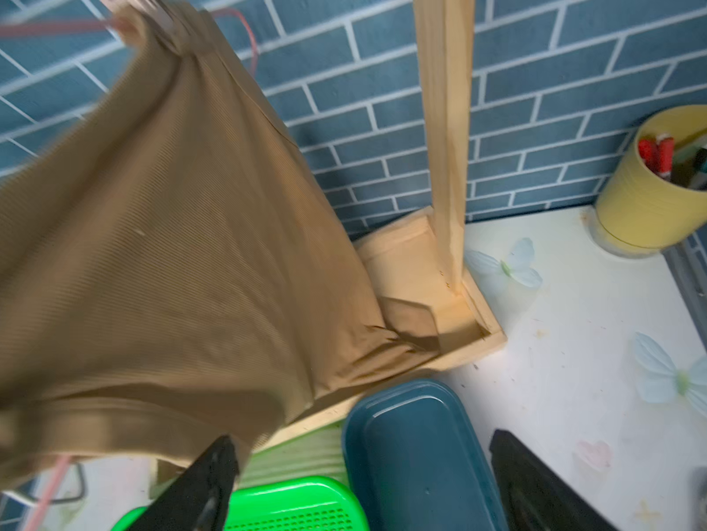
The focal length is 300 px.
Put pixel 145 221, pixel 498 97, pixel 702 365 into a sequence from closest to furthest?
pixel 145 221
pixel 498 97
pixel 702 365

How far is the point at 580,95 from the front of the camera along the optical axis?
1.102ft

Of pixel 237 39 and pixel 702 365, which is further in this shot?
pixel 702 365

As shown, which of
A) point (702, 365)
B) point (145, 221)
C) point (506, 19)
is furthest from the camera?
point (702, 365)

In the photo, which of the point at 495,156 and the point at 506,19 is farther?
the point at 495,156

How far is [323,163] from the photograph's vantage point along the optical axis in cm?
44.4

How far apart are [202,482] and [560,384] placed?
1.536 ft

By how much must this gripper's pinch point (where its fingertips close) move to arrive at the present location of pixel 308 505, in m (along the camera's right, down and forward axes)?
(-0.064, 0.258, 0.314)

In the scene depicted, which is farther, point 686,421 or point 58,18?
point 686,421

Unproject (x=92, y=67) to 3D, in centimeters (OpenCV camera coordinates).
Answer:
(-27.9, -19.6, 32.8)

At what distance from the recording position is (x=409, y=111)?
370 mm

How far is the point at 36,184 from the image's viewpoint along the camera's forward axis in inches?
4.99

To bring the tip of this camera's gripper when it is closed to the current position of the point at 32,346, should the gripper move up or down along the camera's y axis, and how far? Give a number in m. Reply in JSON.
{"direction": "up", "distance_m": 0.021}

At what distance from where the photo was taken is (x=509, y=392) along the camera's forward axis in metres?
0.413

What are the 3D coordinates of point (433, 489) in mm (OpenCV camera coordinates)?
(106, 277, 386)

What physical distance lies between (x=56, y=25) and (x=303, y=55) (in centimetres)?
23.3

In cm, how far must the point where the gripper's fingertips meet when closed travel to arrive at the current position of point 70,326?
14.5

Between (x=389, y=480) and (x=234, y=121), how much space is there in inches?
17.27

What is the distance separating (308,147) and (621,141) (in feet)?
1.353

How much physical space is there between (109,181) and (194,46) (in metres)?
0.102

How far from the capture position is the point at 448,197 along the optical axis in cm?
29.1

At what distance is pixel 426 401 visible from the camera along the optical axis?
0.430m

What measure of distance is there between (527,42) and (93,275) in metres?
0.389

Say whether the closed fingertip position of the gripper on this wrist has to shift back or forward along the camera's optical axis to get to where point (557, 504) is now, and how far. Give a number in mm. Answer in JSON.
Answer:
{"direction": "back", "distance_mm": 31}

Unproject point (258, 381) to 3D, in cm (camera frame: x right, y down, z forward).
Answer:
(-8.1, 9.3, 25.2)

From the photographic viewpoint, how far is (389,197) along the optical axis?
19.93 inches

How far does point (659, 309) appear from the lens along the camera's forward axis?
0.405 m
